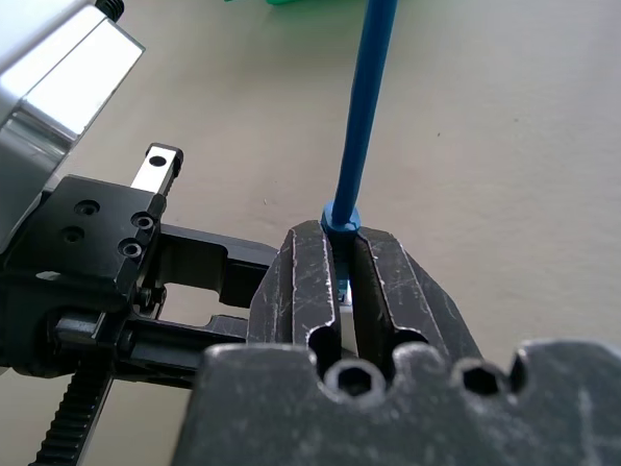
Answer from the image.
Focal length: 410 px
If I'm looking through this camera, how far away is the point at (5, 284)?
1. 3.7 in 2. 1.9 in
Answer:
1
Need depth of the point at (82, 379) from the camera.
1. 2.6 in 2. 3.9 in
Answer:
2
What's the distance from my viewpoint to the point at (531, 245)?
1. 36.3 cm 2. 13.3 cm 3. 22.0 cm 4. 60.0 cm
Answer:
2
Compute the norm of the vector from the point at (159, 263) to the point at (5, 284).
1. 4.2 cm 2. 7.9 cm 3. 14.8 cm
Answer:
1
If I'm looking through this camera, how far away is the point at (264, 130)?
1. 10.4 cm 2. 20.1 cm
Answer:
2
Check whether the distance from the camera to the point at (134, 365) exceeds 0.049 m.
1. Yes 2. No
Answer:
1
